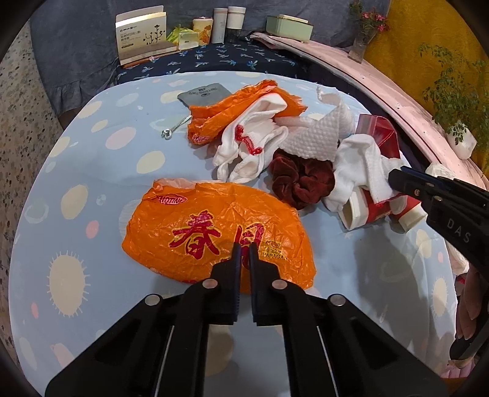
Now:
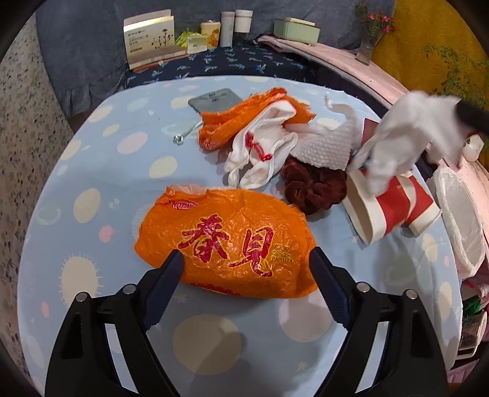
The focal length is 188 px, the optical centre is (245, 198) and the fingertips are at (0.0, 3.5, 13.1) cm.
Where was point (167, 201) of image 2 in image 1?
[154, 196]
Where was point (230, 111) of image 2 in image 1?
[219, 104]
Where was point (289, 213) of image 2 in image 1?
[281, 208]
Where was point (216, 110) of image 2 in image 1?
[206, 104]
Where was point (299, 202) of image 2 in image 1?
[287, 198]
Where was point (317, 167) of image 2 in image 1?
[304, 158]
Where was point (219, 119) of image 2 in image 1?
[208, 113]
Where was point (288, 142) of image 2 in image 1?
[278, 136]
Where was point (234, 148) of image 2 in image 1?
[223, 142]
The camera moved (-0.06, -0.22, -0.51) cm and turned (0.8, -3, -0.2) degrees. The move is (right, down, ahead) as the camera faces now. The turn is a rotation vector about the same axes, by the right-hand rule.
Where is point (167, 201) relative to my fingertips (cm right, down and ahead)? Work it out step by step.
Same point in image 1: (154, 196)
Lens distortion: small
With the camera's turn undone = (154, 196) rotated by (-0.8, 3, 0.2) degrees = (166, 198)
Disparity in y = 198 − 201 = -3 px, too small to triangulate
Estimated depth ≈ 14.7 cm
Right of the camera ≈ -6.5 cm
Down from the camera ≈ 0.2 cm
Offset = (right, down, depth) − fingertips = (-6.5, 0.2, 14.7) − (0.0, 3.5, 13.1) = (-6.5, -3.3, 1.6) cm
Between the fingers? no
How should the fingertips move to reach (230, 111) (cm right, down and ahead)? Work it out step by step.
Same point in image 1: (219, 104)
Lens distortion: too large to triangulate
Estimated depth ≈ 16.2 cm
Right of the camera ≈ -1.4 cm
Down from the camera ≈ -8.1 cm
Offset = (right, down, depth) − fingertips = (-1.4, -8.1, 16.2) − (0.0, 3.5, 13.1) = (-1.4, -11.6, 3.1) cm
Between the fingers? no
